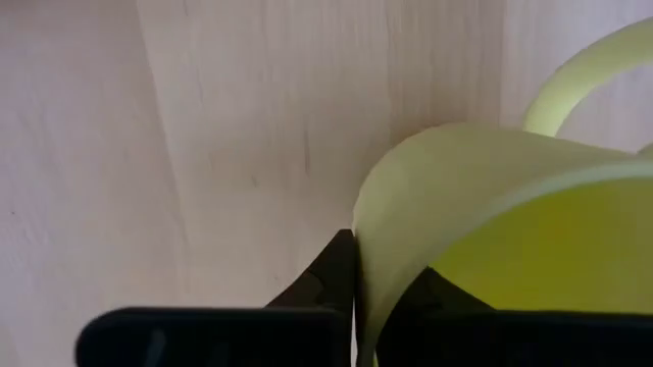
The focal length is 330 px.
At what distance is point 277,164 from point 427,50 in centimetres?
7.7

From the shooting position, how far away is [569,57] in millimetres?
136

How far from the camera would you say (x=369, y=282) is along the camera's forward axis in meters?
0.076

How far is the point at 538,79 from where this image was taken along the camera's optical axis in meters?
0.137

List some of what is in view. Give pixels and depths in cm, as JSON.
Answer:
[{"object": "handle", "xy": [571, 70], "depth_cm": 13.5}]

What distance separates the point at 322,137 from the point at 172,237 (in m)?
0.081

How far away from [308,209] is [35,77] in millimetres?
121

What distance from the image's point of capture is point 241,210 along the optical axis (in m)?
0.147

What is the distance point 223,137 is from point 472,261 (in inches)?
4.55

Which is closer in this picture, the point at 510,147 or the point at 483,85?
the point at 510,147

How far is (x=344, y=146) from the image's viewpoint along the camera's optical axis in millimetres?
141

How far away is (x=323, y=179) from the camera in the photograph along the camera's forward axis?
14.5 centimetres

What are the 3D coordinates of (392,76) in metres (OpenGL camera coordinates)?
(0.026, 0.045, -0.135)

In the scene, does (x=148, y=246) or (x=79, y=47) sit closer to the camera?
(x=79, y=47)

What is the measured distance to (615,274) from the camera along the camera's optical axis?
0.111 meters

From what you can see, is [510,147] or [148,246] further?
[148,246]

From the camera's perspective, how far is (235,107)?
0.444 ft

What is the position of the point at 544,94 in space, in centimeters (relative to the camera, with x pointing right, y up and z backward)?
(9.0, 3.9, -13.7)
